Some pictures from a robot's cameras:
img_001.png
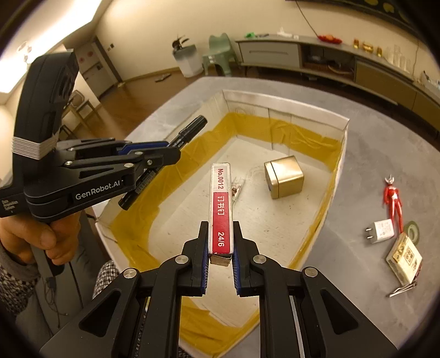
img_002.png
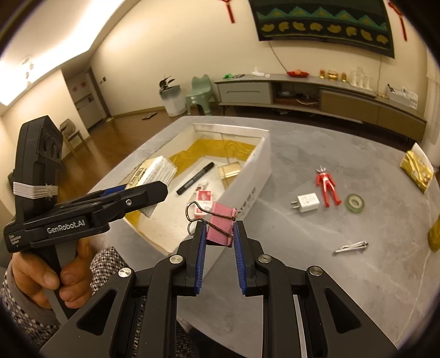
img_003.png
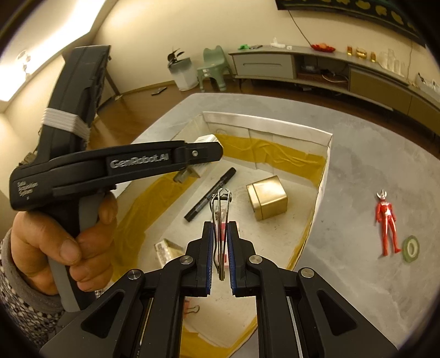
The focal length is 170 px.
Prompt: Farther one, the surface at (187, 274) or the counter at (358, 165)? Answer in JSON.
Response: {"answer": "counter at (358, 165)"}

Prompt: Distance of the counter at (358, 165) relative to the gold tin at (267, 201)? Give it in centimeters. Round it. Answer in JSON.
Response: {"answer_cm": 23}

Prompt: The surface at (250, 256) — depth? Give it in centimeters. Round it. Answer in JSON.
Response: {"answer_cm": 8}

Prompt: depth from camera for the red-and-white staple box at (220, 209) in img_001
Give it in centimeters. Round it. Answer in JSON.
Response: {"answer_cm": 10}

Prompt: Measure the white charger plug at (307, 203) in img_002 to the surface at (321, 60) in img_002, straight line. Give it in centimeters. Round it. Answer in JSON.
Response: {"answer_cm": 170}

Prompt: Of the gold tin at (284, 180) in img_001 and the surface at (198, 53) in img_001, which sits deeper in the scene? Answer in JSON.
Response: {"answer": "surface at (198, 53) in img_001"}

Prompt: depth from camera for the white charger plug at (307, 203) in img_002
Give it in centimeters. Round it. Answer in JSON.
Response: {"answer_cm": 30}

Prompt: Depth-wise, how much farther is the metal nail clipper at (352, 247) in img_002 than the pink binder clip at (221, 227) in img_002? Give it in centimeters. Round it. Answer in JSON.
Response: {"answer_cm": 9}

